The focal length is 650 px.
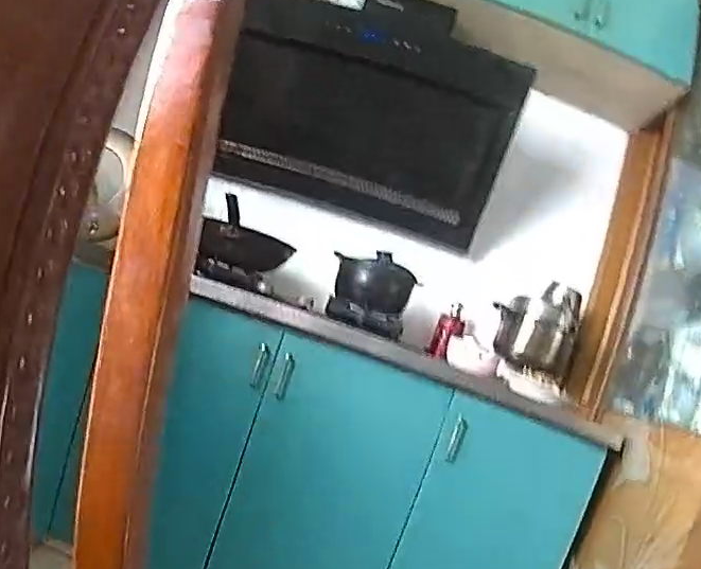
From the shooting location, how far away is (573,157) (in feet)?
6.923

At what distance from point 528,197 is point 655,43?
67.8 cm

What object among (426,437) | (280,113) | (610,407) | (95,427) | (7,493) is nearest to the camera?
(7,493)

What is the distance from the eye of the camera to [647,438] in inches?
55.25

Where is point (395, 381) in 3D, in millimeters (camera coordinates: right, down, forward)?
(104, 223, 1501)

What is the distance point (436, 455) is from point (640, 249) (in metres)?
0.930

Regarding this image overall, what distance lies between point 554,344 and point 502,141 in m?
0.606

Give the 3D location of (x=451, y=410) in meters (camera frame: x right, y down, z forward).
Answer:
(0.238, 0.288, 1.495)

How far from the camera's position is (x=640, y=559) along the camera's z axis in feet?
3.860

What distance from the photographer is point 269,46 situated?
71.70 inches

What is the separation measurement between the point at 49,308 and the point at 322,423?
1.351 m

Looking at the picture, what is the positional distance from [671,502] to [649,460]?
191 millimetres

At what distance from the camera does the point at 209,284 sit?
1515 millimetres

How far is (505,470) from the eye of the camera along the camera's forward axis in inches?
58.36

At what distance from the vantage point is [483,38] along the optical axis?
1918 millimetres

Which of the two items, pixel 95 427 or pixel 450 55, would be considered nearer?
pixel 95 427

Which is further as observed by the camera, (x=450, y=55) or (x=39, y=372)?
(x=450, y=55)

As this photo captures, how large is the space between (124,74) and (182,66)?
0.084 m

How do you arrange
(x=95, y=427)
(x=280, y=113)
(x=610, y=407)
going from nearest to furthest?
(x=95, y=427) < (x=610, y=407) < (x=280, y=113)

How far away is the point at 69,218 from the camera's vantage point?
18.7 cm

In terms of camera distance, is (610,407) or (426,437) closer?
(426,437)

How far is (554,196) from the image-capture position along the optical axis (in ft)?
6.860

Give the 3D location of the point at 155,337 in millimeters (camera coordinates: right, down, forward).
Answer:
(-82, 21, 267)
